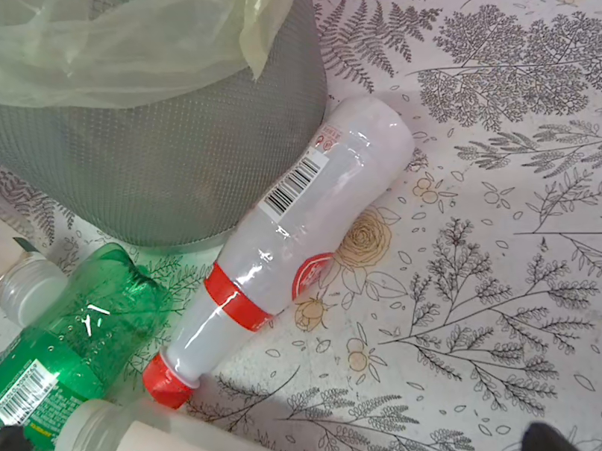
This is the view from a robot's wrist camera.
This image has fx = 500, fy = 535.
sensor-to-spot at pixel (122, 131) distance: 0.215 m.
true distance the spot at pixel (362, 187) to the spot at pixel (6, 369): 0.220 m.
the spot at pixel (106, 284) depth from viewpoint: 0.295 m.
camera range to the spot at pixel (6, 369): 0.276 m.
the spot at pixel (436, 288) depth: 0.308 m.
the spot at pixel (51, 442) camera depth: 0.281 m.
